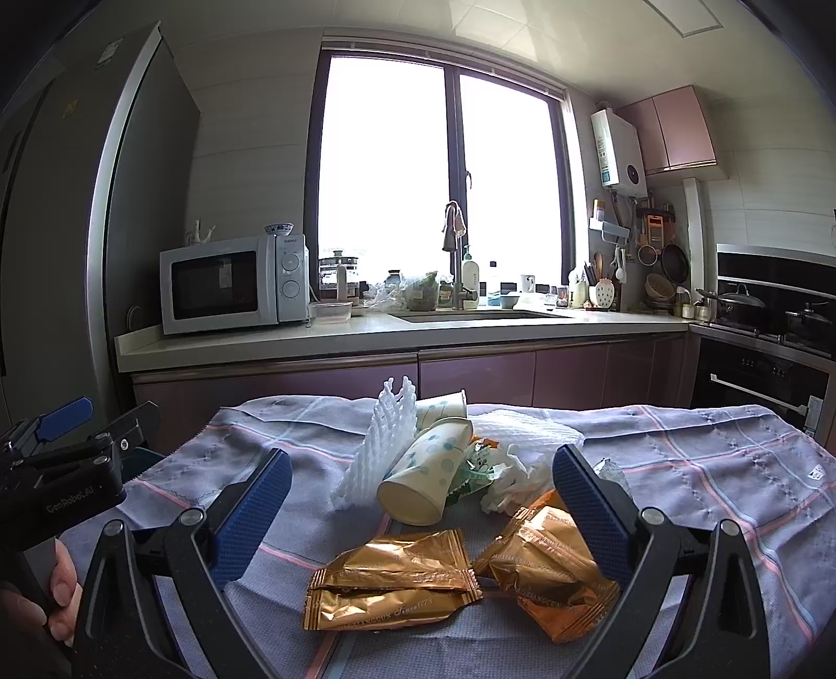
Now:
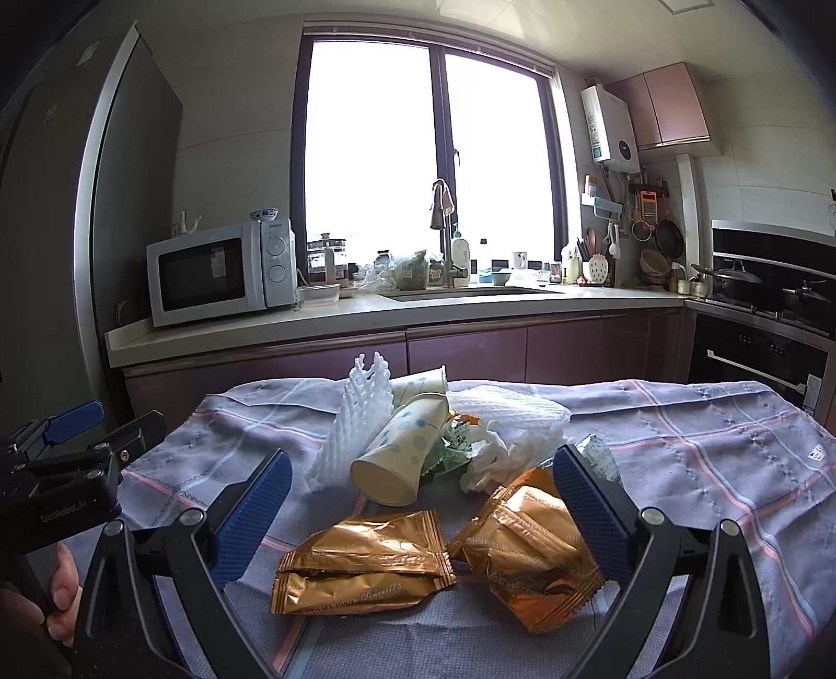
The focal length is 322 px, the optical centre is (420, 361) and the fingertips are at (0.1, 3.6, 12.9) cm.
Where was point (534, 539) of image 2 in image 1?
[558, 556]
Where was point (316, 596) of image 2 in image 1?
[350, 612]
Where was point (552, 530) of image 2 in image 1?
[574, 547]
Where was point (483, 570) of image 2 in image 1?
[510, 585]
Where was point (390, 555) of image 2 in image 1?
[421, 572]
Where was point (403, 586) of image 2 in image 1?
[433, 602]
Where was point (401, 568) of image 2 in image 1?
[431, 584]
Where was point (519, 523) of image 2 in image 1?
[543, 541]
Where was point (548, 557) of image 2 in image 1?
[572, 571]
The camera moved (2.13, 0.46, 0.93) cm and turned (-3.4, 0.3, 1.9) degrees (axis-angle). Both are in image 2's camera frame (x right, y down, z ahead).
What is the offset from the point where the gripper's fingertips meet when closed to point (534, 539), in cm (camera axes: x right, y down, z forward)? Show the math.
In image 1: (558, 556)
Lens distortion: too large to triangulate
Depth by eye ≈ 14.8 cm
Right of the camera ≈ 6.2 cm
Down from the camera ≈ 9.7 cm
Offset = (right, down, depth) - fingertips = (6.2, 9.7, 14.8) - (0.1, 3.6, 12.9) = (6.1, 6.1, 1.9) cm
Would the fingertips close on that exact spot? no
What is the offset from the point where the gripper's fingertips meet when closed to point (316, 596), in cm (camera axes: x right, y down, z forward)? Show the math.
In image 1: (350, 612)
Lens distortion: too large to triangulate
Depth by eye ≈ 13.5 cm
Right of the camera ≈ -5.7 cm
Down from the camera ≈ 12.9 cm
Offset = (right, down, depth) - fingertips = (-5.7, 12.9, 13.5) - (0.1, 3.6, 12.9) = (-5.8, 9.3, 0.6) cm
Would the fingertips close on that exact spot? no
